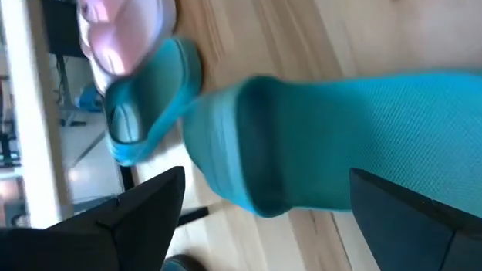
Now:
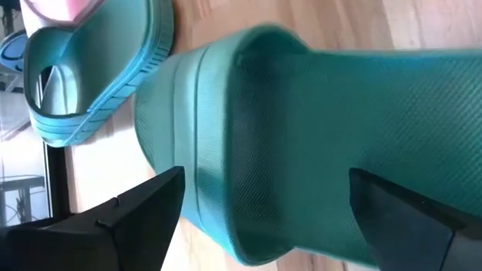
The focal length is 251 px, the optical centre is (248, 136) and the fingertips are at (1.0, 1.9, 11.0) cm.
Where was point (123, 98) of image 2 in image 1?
[171, 124]
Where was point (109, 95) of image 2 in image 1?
[160, 123]
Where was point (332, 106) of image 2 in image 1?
[307, 119]
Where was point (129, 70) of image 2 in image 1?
[173, 104]
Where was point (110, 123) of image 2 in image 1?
[163, 143]
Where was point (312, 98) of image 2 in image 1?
[295, 114]
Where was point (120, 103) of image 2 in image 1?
[169, 127]
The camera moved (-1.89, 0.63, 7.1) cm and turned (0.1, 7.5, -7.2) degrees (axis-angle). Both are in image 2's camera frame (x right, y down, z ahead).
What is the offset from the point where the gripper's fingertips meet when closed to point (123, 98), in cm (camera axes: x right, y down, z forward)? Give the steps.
Match in image 1: (171, 124)
Lens distortion: small
Without the rotation = (171, 124) rotated by (-0.1, -7.5, 7.2) degrees = (136, 112)
Disparity in y = 112 - 98 = 14 px
Pixels from centre = 112 - 136 = -24 px
Depth = (focal length * move down - pixels from centre * move ahead) / disparity = (251 * 0.63 - (-24) * 7.1) / 14 = (158.13 - (-170.4)) / 14 = 328.53 / 14 = 23.5 cm
Right of the camera = (x - centre x) * depth / focal length = (123 - 248) * 23.5 / 251 = -11.7 cm
Down from the camera = (y - centre y) * depth / focal length = (98 - 136) * 23.5 / 251 = -3.6 cm
Offset = (right, down, depth) - fingertips = (-11.7, -3.6, 23.5) - (1.0, 1.9, 11.0) = (-12.7, -5.5, 12.5) cm
Between the fingers? no
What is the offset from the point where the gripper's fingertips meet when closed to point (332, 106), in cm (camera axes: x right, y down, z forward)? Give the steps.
Match in image 1: (307, 119)
Lens distortion: small
Without the rotation = (307, 119) rotated by (-0.1, -7.5, 7.2) degrees = (275, 125)
Disparity in x = 275 - 332 = -57 px
Pixels from centre = 275 - 248 = 27 px
Depth = (focal length * move right - pixels from centre * move ahead) / disparity = (251 * (-1.89) - 27 * 7.1) / (-57) = (-474.39 - 191.7) / (-57) = -666.09 / (-57) = 11.7 cm
Right of the camera = (x - centre x) * depth / focal length = (332 - 248) * 11.7 / 251 = 3.9 cm
Down from the camera = (y - centre y) * depth / focal length = (106 - 136) * 11.7 / 251 = -1.4 cm
Offset = (right, down, depth) - fingertips = (3.9, -1.4, 11.7) - (1.0, 1.9, 11.0) = (2.9, -3.3, 0.7) cm
Between the fingers? no
